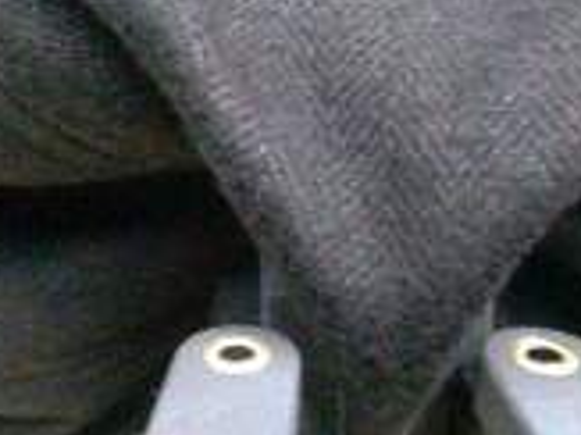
### How far from the camera would you say the point at (37,115) is? Reply in plain English.
In camera coordinates, the point at (37,115) has a depth of 0.074 m.

### Is the cap at (376,112) nearer to the point the photo was taken from than the point at (30,254)? Yes or no?
Yes.

### Is it more than 0.1 m from the camera to the point at (283,65)? Yes or no?
No.

### Find the depth of the point at (386,433). Reply in plain English.
The point at (386,433) sits 0.078 m from the camera.

### When you look at this photo, can you tell me which of the two, the point at (76,369) or the point at (372,322), is positioned farther away from the camera that took it? Reply in plain English.
Checking the point at (76,369) against the point at (372,322), the farther from the camera turns out to be the point at (76,369).

